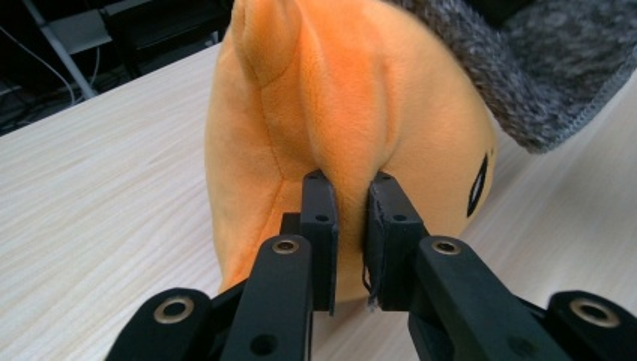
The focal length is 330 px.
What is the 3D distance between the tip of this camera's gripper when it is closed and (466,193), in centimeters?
4.9

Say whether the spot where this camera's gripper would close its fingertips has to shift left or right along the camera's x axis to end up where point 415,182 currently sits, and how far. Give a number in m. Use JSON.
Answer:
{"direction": "right", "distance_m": 0.023}

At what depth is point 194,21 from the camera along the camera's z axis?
124.4 centimetres

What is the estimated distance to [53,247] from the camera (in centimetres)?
21.6

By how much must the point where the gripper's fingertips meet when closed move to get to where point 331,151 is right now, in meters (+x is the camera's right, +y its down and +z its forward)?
(-0.006, -0.016, -0.022)

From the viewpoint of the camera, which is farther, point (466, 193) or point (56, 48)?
point (56, 48)

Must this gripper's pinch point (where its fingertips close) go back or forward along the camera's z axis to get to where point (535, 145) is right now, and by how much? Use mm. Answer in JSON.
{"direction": "forward", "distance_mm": 29}

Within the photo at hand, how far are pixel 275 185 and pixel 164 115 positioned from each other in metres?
0.265

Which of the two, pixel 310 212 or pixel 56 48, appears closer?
pixel 310 212

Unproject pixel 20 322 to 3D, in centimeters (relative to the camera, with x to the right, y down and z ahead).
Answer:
(-16.5, 7.9, 18.0)

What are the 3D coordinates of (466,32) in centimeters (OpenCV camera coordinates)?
(5.9, -5.9, 12.9)

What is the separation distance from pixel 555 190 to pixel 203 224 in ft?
0.743

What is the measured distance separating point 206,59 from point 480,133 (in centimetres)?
37.3

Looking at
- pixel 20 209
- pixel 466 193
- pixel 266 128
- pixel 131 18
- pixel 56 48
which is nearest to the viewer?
pixel 266 128

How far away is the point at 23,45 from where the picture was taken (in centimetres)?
162.2

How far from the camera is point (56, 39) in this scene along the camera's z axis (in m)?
1.623

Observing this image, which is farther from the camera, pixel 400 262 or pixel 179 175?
pixel 179 175

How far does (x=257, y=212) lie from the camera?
0.107 metres

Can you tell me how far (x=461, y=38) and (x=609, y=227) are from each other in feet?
0.472

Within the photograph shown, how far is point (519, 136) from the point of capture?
14.4 cm

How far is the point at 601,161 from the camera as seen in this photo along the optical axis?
21.6 centimetres

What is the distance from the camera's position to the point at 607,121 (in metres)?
0.244

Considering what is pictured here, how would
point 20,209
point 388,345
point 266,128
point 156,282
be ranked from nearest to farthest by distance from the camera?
point 266,128, point 388,345, point 156,282, point 20,209

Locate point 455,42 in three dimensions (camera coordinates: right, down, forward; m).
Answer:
(0.055, -0.056, 0.131)

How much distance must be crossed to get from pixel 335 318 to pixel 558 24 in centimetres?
15.9

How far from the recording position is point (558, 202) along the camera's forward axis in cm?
19.7

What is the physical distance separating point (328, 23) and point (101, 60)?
2.236m
